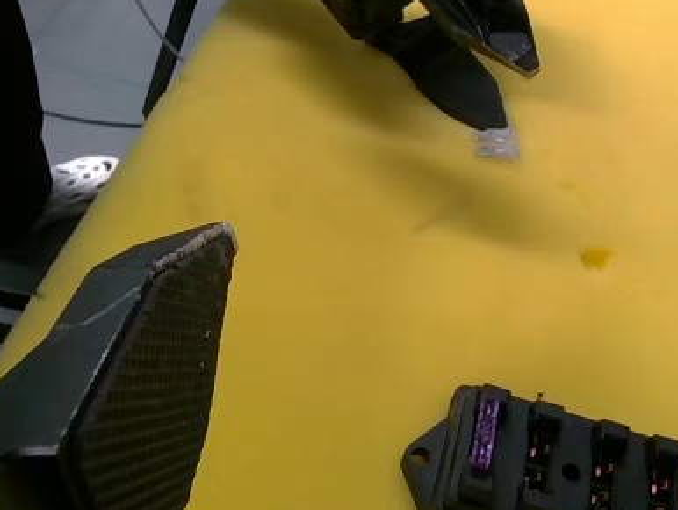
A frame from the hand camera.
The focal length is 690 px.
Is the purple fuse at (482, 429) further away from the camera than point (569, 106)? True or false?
false
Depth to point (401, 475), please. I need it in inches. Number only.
7.9
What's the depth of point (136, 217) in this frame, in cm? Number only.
24.9
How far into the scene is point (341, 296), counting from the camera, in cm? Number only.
23.3
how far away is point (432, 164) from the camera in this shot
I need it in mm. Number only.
271
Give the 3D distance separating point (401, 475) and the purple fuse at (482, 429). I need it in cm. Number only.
3.8
